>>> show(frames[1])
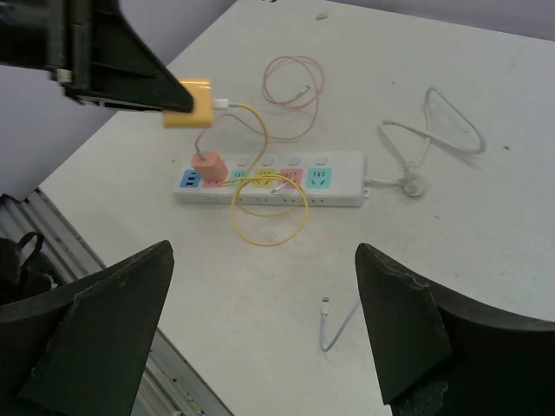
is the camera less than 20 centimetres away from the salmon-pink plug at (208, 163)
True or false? false
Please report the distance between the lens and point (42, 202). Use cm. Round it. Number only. 69
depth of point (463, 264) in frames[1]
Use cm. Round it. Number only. 40
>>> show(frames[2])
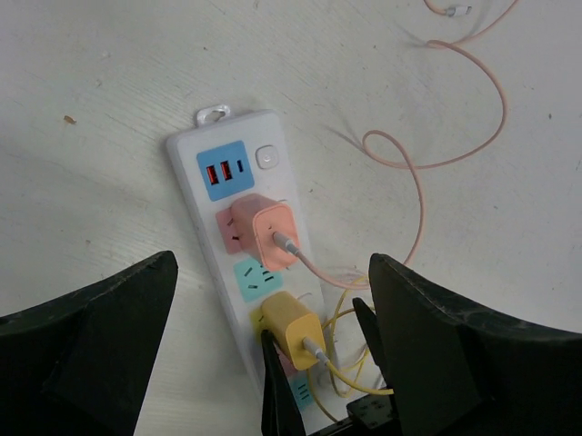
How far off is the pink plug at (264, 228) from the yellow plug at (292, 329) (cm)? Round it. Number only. 8
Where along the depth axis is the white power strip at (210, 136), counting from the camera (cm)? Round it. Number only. 24
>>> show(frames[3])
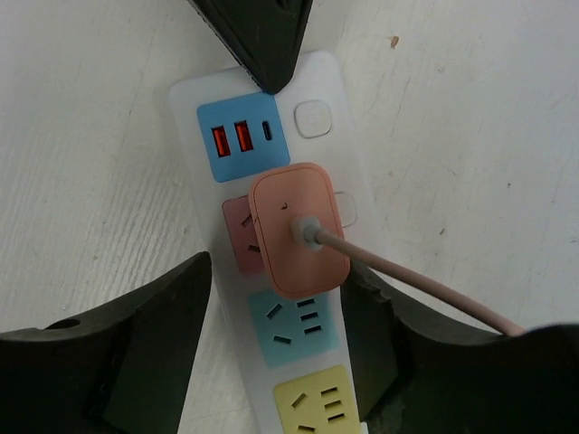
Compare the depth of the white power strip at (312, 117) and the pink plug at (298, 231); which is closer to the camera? pink plug
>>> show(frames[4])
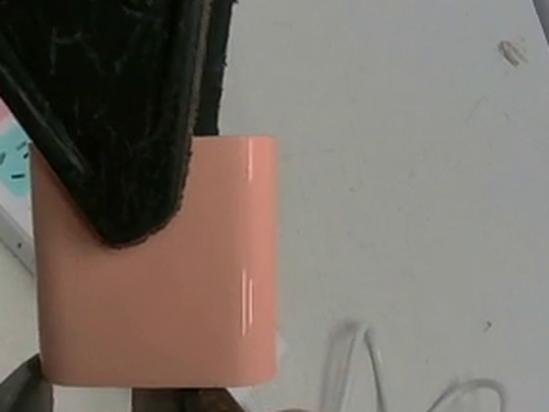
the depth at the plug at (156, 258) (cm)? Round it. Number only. 12
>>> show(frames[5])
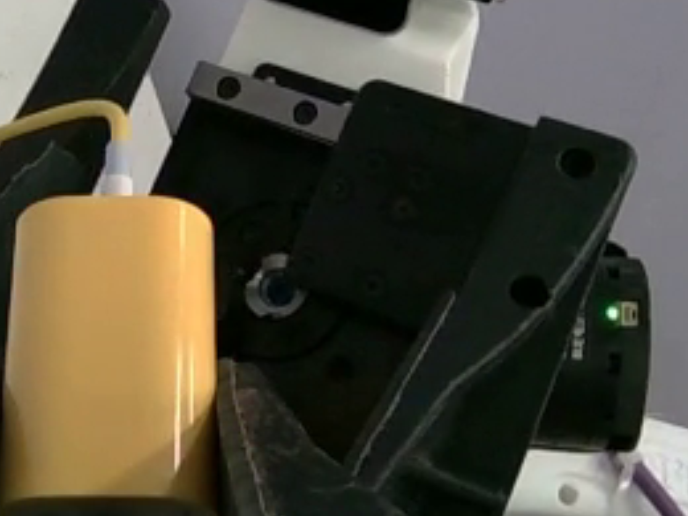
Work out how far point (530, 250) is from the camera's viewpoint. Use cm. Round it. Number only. 21
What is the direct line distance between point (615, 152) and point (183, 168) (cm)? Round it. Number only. 10
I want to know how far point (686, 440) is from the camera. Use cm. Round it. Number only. 43
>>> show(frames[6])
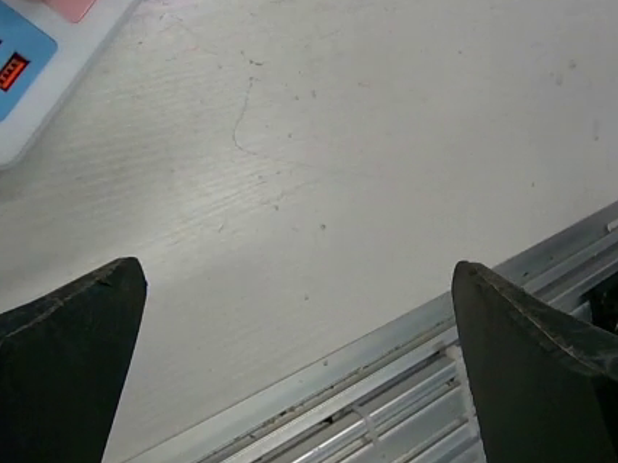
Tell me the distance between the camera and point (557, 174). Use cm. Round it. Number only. 37
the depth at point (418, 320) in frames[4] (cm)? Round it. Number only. 54
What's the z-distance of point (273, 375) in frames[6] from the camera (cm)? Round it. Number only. 29
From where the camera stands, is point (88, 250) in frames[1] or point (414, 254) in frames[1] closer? point (414, 254) in frames[1]
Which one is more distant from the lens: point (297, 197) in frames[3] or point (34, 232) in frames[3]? point (34, 232) in frames[3]
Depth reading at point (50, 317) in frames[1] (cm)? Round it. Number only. 7
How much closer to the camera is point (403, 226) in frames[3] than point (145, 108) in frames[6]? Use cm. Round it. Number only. 5
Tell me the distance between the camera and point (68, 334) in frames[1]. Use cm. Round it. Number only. 8
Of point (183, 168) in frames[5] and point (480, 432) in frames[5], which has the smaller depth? point (480, 432) in frames[5]
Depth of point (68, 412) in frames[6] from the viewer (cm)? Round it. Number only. 11
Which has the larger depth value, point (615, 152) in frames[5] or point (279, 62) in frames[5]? point (279, 62) in frames[5]
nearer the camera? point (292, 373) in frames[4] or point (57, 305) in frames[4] point (57, 305) in frames[4]
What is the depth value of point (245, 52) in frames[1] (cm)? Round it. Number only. 73
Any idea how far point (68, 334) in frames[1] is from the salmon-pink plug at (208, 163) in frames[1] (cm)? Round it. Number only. 44
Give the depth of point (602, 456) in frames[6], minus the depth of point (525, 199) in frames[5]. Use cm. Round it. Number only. -14
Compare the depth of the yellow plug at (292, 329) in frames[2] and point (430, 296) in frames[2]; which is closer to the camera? point (430, 296) in frames[2]
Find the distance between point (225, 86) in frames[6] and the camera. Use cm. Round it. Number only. 25
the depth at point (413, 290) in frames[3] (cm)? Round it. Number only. 19
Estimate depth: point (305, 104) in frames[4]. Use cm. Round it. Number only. 57
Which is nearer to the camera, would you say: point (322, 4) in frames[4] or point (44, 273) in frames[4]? point (44, 273) in frames[4]
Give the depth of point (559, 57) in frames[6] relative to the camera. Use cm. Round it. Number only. 35
